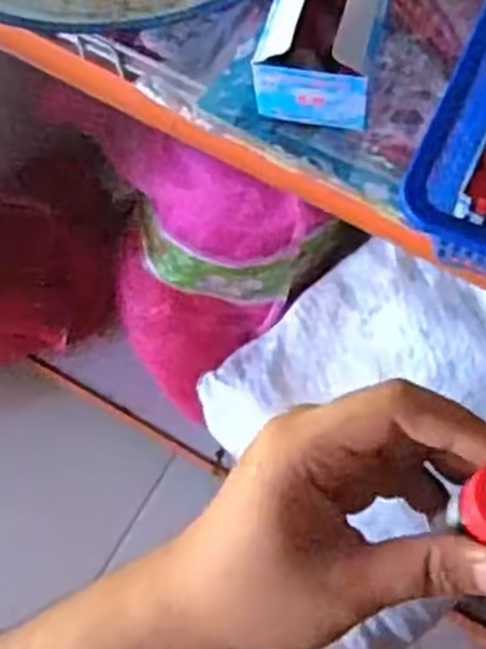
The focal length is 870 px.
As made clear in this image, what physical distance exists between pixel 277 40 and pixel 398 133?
10.4 centimetres

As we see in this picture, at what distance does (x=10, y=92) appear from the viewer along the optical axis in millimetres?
1172

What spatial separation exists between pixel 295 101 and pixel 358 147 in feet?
0.175

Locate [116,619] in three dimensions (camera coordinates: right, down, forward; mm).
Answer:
(-44, 103, 314)

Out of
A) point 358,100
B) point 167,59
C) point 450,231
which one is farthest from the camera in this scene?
point 167,59

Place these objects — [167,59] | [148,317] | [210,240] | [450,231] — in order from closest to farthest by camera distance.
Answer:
[450,231], [167,59], [210,240], [148,317]

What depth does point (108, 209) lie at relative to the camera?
1.353 m

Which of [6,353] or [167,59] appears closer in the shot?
[167,59]

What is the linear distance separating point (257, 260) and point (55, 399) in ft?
1.858

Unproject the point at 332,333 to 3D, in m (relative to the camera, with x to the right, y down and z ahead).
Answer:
(0.105, 0.010, 1.006)

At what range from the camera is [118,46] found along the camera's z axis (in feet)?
2.098

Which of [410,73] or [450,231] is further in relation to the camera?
[410,73]

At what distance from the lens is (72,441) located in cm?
148.0

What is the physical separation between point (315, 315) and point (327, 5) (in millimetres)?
499

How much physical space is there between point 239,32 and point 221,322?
529mm

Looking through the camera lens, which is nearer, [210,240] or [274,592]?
[274,592]

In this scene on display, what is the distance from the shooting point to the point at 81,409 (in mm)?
1468

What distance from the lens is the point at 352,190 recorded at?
56.5cm

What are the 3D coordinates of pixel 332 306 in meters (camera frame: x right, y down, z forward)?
(0.106, -0.022, 1.018)

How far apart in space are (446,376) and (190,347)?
365mm

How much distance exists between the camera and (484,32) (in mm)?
506

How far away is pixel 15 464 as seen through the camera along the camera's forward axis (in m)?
1.441

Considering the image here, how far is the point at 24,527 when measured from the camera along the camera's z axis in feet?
4.830
